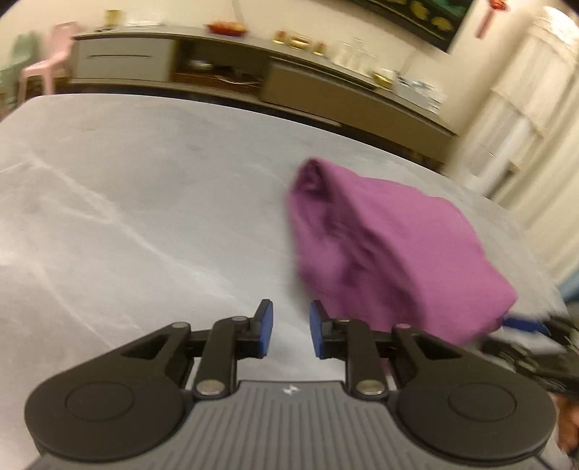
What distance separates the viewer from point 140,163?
0.748ft

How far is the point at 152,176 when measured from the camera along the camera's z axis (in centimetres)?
22.2

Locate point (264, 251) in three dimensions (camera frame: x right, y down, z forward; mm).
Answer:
(-21, 4, 210)

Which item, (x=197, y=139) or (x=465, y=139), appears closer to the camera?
(x=197, y=139)

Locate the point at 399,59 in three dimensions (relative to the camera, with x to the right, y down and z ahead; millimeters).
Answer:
(669, -1163, 1286)

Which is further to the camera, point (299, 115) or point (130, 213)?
point (299, 115)

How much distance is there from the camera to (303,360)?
0.539 ft

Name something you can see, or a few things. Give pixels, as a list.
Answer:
- pink chair (51, 62)
- folded purple garment (391, 253)

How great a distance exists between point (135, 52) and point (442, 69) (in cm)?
182.4

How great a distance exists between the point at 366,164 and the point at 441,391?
1.180 feet

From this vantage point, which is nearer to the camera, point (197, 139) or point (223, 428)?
point (223, 428)

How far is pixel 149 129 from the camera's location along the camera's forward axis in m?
0.270

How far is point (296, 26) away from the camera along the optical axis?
1.148 metres

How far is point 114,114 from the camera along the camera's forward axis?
272mm

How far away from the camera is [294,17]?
3.606 feet

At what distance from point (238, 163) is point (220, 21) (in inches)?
53.81

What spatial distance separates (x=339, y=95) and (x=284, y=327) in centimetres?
126.9

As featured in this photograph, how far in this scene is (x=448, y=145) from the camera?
1.363 meters
